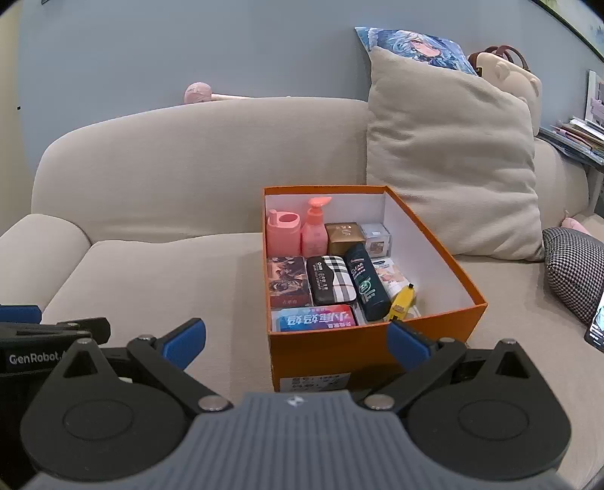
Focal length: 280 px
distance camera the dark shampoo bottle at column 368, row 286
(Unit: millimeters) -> 395
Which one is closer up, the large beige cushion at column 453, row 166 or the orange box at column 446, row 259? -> orange box
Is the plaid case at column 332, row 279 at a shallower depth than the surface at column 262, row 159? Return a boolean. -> True
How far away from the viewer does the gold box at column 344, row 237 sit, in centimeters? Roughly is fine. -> 47
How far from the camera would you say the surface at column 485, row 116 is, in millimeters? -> 451
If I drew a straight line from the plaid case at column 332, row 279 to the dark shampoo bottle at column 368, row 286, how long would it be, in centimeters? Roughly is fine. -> 6
